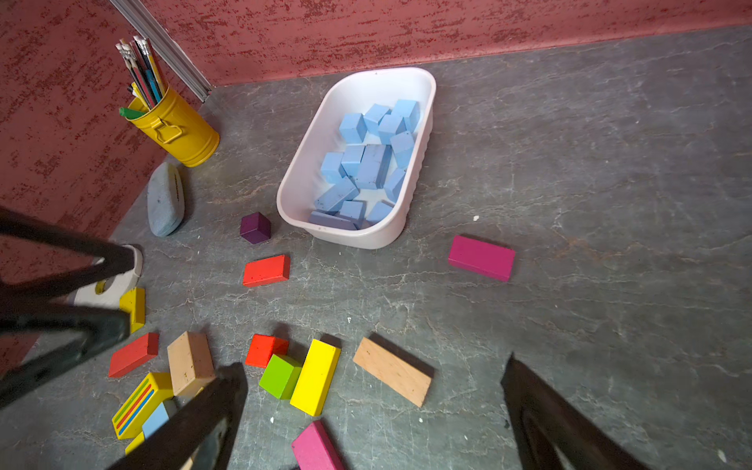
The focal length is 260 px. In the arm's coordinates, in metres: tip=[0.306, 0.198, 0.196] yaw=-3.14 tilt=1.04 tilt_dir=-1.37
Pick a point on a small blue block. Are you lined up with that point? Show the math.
Small blue block: pixel (353, 124)
Going straight down, the gripper lands at: (436, 394)
Error right in the picture ≈ -0.078 m
Error up in the picture ≈ 0.325 m
Picture right, in the arm's axes = (cos(yaw), sin(yaw)) = (cos(-3.14), sin(-3.14)) = (-1.000, -0.002)
Picture up, in the arm's axes = (-sin(yaw), cos(yaw)) = (0.002, -1.000)
Move = error right · picture right + error up · picture up = -0.078 · (-1.000, -0.002) + 0.325 · (0.002, -1.000) = (0.079, -0.325) m
Goal = tip + move = (0.306, 0.198) + (0.079, -0.325) = (0.385, -0.127) m
Distance to move = √(0.079² + (-0.325)²) = 0.334 m
Lined up (within 0.02 m)? 0.334 ≥ 0.02, so no
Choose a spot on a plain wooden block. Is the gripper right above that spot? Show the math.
Plain wooden block: pixel (382, 364)
Going straight down, the gripper lands at: (436, 394)
Error right in the picture ≈ -0.046 m
Error up in the picture ≈ 0.022 m
Picture right, in the arm's axes = (cos(yaw), sin(yaw)) = (cos(-3.14), sin(-3.14)) = (-1.000, -0.002)
Picture up, in the arm's axes = (-sin(yaw), cos(yaw)) = (0.002, -1.000)
Move = error right · picture right + error up · picture up = -0.046 · (-1.000, -0.002) + 0.022 · (0.002, -1.000) = (0.046, -0.022) m
Goal = tip + move = (0.306, 0.198) + (0.046, -0.022) = (0.352, 0.176) m
Distance to move = √(0.046² + (-0.022)²) = 0.051 m
Lined up (within 0.02 m)? 0.051 ≥ 0.02, so no
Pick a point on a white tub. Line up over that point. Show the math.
White tub: pixel (387, 85)
Going straight down, the gripper lands at: (436, 394)
Error right in the picture ≈ -0.019 m
Error up in the picture ≈ 0.364 m
Picture right, in the arm's axes = (cos(yaw), sin(yaw)) = (cos(-3.14), sin(-3.14)) = (-1.000, -0.002)
Picture up, in the arm's axes = (-sin(yaw), cos(yaw)) = (0.002, -1.000)
Move = error right · picture right + error up · picture up = -0.019 · (-1.000, -0.002) + 0.364 · (0.002, -1.000) = (0.020, -0.364) m
Goal = tip + move = (0.306, 0.198) + (0.020, -0.364) = (0.326, -0.166) m
Distance to move = √(0.020² + (-0.364)²) = 0.365 m
Lined up before moving (within 0.02 m)? 0.365 ≥ 0.02, so no
